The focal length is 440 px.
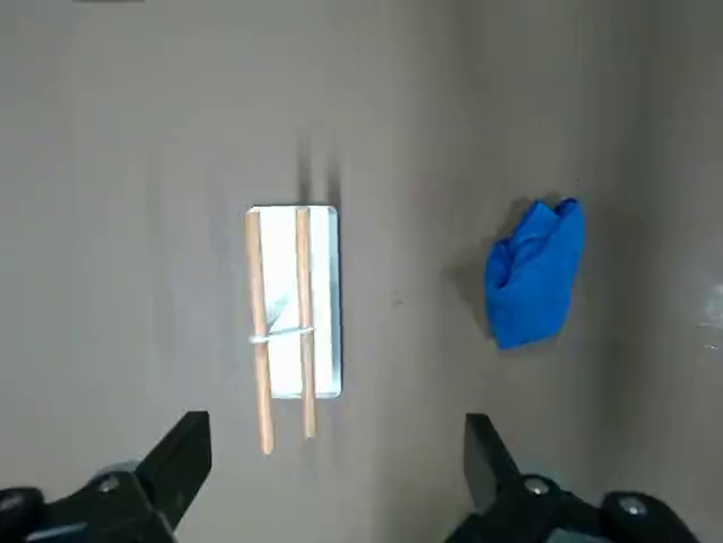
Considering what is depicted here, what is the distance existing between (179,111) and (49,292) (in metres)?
0.28

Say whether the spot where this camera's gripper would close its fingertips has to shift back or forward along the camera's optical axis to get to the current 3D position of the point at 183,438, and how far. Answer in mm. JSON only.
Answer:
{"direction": "back", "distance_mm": 35}

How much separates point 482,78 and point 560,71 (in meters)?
0.09

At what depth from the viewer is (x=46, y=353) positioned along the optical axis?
55.4cm

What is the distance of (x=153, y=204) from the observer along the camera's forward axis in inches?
20.45

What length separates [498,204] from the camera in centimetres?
51.6

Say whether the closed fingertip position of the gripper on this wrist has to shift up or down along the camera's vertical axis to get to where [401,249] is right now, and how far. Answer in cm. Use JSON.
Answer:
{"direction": "up", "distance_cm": 8.5}

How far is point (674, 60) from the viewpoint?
0.48m

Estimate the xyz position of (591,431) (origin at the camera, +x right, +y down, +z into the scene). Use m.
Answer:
(0.295, 0.199, 0.562)

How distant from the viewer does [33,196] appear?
520mm

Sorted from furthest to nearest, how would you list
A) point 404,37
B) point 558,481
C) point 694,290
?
point 558,481 > point 694,290 > point 404,37

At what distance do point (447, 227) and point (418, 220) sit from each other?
0.04m

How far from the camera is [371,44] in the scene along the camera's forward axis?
0.48 metres

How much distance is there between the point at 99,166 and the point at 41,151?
7.0 centimetres

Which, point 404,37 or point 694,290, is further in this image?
point 694,290

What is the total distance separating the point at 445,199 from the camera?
0.52 m

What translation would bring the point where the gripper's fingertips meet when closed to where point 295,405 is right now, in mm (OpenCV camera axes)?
(-79, 113, 405)

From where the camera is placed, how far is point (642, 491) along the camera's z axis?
0.57 meters

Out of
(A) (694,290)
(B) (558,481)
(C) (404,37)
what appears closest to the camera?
(C) (404,37)

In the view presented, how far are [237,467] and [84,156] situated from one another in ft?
1.42

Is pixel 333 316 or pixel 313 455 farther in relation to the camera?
pixel 313 455

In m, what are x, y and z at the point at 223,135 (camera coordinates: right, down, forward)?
(-0.162, -0.165, 0.504)

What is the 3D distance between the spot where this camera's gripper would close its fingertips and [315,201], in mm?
389

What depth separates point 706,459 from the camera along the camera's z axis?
0.57 m

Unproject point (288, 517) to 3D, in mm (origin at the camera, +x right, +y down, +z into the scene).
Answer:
(-102, 325, 591)

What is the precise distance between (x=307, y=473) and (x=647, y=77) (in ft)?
2.07

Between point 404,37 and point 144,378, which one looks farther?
point 144,378
